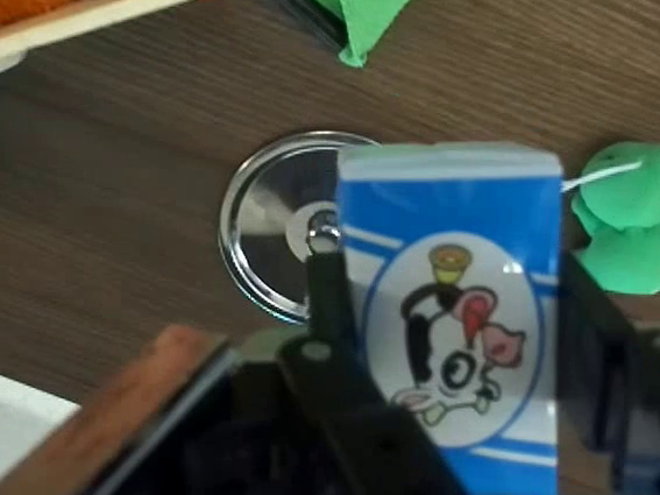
**Please tell me whether the spot at pixel x=559, y=320 or the pot lid at x=278, y=204 is farther from the camera.**
pot lid at x=278, y=204

**Could you check if the spot at pixel x=513, y=319 is closer to the camera than 9 centimeters? True or false?**
false

**What depth would a depth sensor at the camera report for the milk carton at x=452, y=333, in cm? Number only.**
15.0

**Tell me how far into the scene the spot at pixel x=383, y=271 sits, measured from the camera. (Unit: cm) Number only.**
14.9

